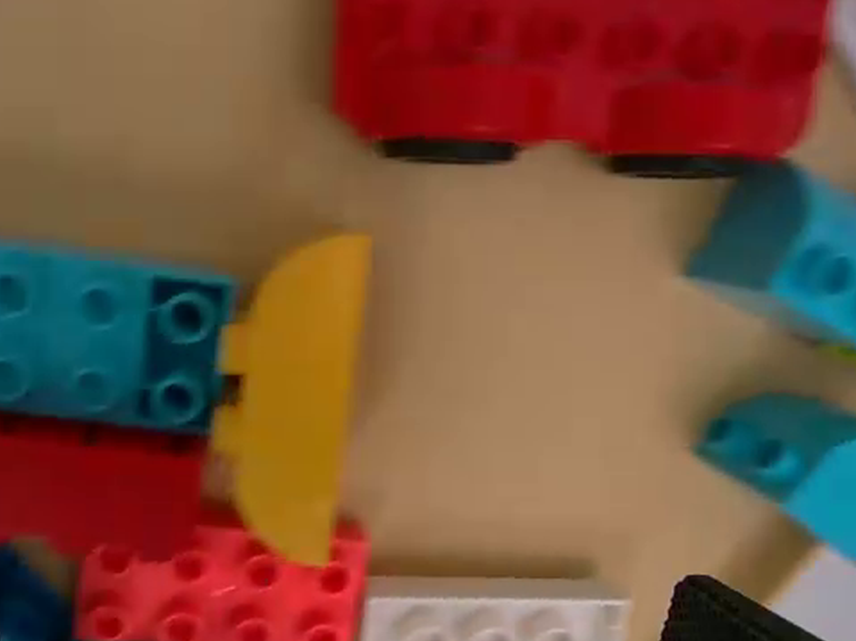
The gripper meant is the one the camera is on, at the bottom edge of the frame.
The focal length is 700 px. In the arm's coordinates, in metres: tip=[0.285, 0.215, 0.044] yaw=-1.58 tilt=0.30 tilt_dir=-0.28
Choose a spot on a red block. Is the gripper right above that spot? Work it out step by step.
Red block: at (229, 597)
Where the gripper would land: (315, 507)
Gap right in the image ~ -0.019 m
Gap up in the image ~ -0.030 m
Image right, in the arm's axes = (cos(yaw), sin(yaw)) = (cos(-1.58), sin(-1.58)) = (-0.009, -1.000)
Image up, in the arm's axes = (-sin(yaw), cos(yaw)) = (1.000, -0.009)
Move = gap right * image right + gap up * image up = -0.019 * (-0.009, -1.000) + (-0.030) * (1.000, -0.009) = (-0.030, 0.019) m
Target = tip + move = (0.285, 0.215) + (-0.030, 0.019) = (0.255, 0.234) m
Distance to move = sqrt((-0.030)**2 + 0.019**2) = 0.036 m
Lined up (within 0.02 m)? 0.036 >= 0.02, so no
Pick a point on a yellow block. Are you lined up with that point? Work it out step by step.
Yellow block: at (292, 350)
Where the gripper would land: (315, 507)
Gap right in the image ~ -0.004 m
Gap up in the image ~ 0.031 m
Image right, in the arm's axes = (cos(yaw), sin(yaw)) = (cos(-1.58), sin(-1.58)) = (-0.009, -1.000)
Image up, in the arm's axes = (-sin(yaw), cos(yaw)) = (1.000, -0.009)
Move = gap right * image right + gap up * image up = -0.004 * (-0.009, -1.000) + 0.031 * (1.000, -0.009) = (0.031, 0.004) m
Target = tip + move = (0.285, 0.215) + (0.031, 0.004) = (0.316, 0.219) m
Distance to move = sqrt(0.031**2 + 0.004**2) = 0.031 m
Lined up (within 0.02 m)? 0.031 >= 0.02, so no
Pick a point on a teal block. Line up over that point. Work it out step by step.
Teal block: at (801, 450)
Where the gripper would land: (315, 507)
Gap right in the image ~ 0.106 m
Gap up in the image ~ 0.006 m
Image right, in the arm's axes = (cos(yaw), sin(yaw)) = (cos(-1.58), sin(-1.58)) = (-0.009, -1.000)
Image up, in the arm's axes = (-sin(yaw), cos(yaw)) = (1.000, -0.009)
Move = gap right * image right + gap up * image up = 0.106 * (-0.009, -1.000) + 0.006 * (1.000, -0.009) = (0.005, -0.106) m
Target = tip + move = (0.285, 0.215) + (0.005, -0.106) = (0.290, 0.109) m
Distance to move = sqrt(0.005**2 + (-0.106)**2) = 0.106 m
Lined up before the move (within 0.02 m)? 0.106 >= 0.02, so no
